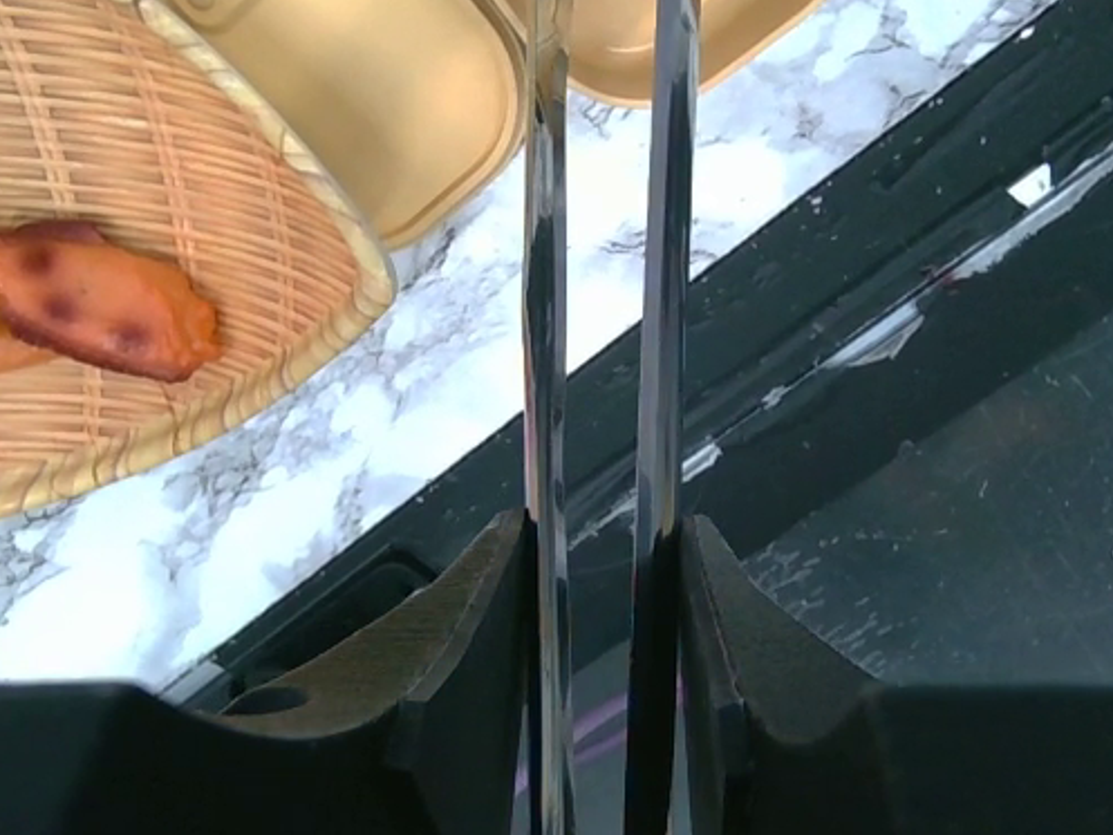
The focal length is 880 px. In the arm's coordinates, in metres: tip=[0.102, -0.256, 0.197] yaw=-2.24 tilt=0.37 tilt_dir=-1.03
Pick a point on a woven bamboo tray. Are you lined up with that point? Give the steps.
Woven bamboo tray: pixel (72, 97)
Spot straight below the gripper: (605, 531)
Error right in the picture ≈ -0.142 m
Error up in the picture ≈ 0.044 m
Picture right, in the arm's axes = (cos(yaw), sin(yaw)) = (cos(-2.24), sin(-2.24)) = (-0.620, -0.784)
Picture up, in the arm's axes = (-sin(yaw), cos(yaw)) = (0.784, -0.620)
Move = error right · picture right + error up · picture up = -0.142 · (-0.620, -0.784) + 0.044 · (0.784, -0.620) = (0.123, 0.084) m
New position = tip + move = (0.102, -0.256) + (0.123, 0.084) = (0.225, -0.172) m
Distance to move = √(0.123² + 0.084²) = 0.149 m
Lined up (within 0.02 m)? 0.149 ≥ 0.02, so no
